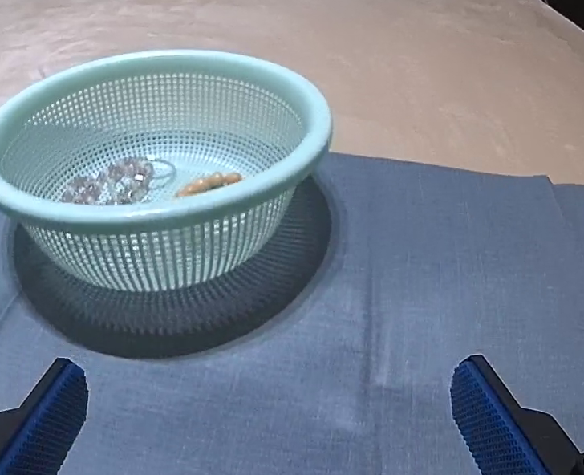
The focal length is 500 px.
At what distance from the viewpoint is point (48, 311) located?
0.246 metres

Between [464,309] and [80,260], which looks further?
[464,309]

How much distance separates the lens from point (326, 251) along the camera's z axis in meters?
0.291

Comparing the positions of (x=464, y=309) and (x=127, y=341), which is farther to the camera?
(x=464, y=309)

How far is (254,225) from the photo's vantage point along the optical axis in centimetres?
24.5

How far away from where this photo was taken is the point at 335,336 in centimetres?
24.8

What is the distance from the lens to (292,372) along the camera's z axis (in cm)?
23.2

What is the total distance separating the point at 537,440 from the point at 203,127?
0.325 m

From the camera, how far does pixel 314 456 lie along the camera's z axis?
19.7cm

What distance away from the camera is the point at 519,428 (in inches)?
3.28

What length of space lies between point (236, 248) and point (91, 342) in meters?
0.090

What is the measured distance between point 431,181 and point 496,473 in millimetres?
282

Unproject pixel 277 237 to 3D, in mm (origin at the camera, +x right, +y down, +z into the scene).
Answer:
(-9, 0, 300)

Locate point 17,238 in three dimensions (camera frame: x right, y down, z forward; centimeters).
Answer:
(-17.7, 0.1, 28.5)

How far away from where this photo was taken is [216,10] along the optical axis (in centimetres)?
69.5

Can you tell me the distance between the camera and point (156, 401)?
21.4cm

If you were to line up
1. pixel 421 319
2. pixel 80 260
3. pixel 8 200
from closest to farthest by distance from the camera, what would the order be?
pixel 8 200 → pixel 80 260 → pixel 421 319

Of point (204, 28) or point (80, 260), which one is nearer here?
point (80, 260)

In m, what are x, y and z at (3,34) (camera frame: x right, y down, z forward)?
(-0.462, -0.328, 0.651)

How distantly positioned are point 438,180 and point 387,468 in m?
0.219

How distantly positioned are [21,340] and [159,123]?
0.644 feet

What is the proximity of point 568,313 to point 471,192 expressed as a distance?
11.7cm

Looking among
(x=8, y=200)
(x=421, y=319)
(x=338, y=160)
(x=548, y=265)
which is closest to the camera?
(x=8, y=200)
